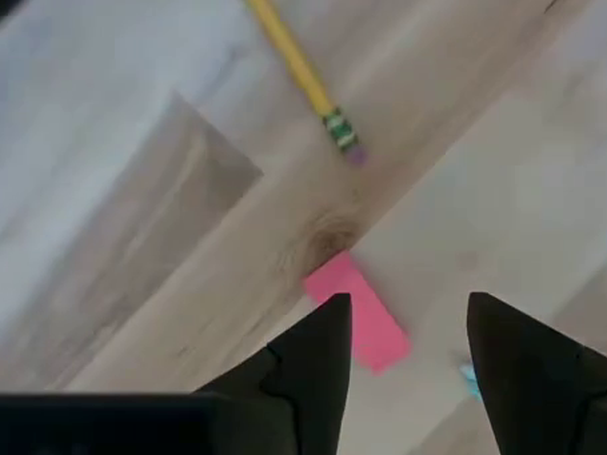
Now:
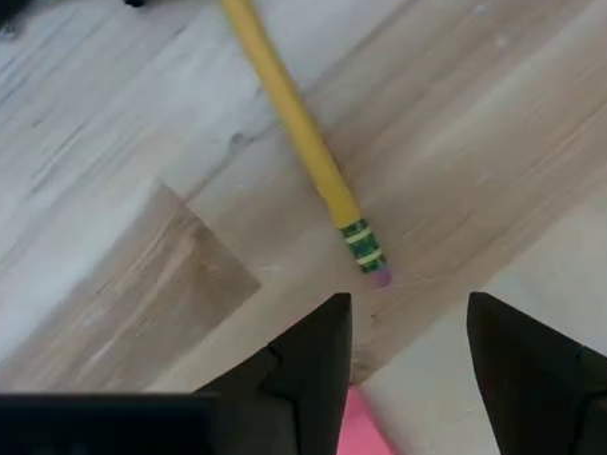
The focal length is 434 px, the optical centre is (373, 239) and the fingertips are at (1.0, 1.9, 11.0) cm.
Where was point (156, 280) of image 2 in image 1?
[179, 174]
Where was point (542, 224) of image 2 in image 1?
[481, 106]
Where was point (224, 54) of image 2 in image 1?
out of view
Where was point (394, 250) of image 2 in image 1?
[364, 132]
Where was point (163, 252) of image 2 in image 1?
[183, 150]
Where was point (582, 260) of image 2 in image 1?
[514, 135]
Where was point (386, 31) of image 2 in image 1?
out of view
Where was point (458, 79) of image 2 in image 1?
out of view
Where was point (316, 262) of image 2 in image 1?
[305, 148]
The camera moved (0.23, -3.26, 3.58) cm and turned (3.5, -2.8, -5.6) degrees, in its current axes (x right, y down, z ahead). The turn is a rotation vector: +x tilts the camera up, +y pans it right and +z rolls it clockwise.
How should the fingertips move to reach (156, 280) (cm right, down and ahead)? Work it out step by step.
Match in image 1: (179, 174)
Lens distortion: small
Corrected for the turn = (179, 174) rotated by (-3.5, 2.8, 5.6) degrees = (211, 185)
Shift in y = 185 - 280 = -95 px
Pixels from centre = 185 - 239 = -54 px
Depth = (focal length * move down - pixels from centre * move ahead) / shift = (434 * (-3.26) - (-54) * 3.58) / (-95) = (-1414.84 - (-193.32)) / (-95) = -1221.52 / (-95) = 12.9 cm
Right of the camera = (x - centre x) * depth / focal length = (156 - 373) * 12.9 / 434 = -6.5 cm
Down from the camera = (y - centre y) * depth / focal length = (280 - 239) * 12.9 / 434 = 1.2 cm
From the fingertips = (right, down, depth) - fingertips = (-6.5, 1.2, 12.9) - (1.0, 1.9, 11.0) = (-7.5, -0.7, 1.9) cm
Between the fingers? no
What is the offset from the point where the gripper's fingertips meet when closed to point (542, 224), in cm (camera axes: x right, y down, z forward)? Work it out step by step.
Match in image 1: (481, 106)
Lens distortion: small
Corrected for the turn = (481, 106) rotated by (-3.5, 2.8, 5.6) degrees = (513, 145)
Shift in y = 145 - 224 = -79 px
Pixels from centre = 145 - 239 = -94 px
Depth = (focal length * move down - pixels from centre * move ahead) / shift = (434 * (-3.26) - (-94) * 3.58) / (-79) = (-1414.84 - (-336.52)) / (-79) = -1078.32 / (-79) = 13.6 cm
Right of the camera = (x - centre x) * depth / focal length = (542 - 373) * 13.6 / 434 = 5.3 cm
Down from the camera = (y - centre y) * depth / focal length = (224 - 239) * 13.6 / 434 = -0.5 cm
From the fingertips = (right, down, depth) - fingertips = (5.3, -0.5, 13.6) - (1.0, 1.9, 11.0) = (4.3, -2.4, 2.6) cm
Between the fingers? no
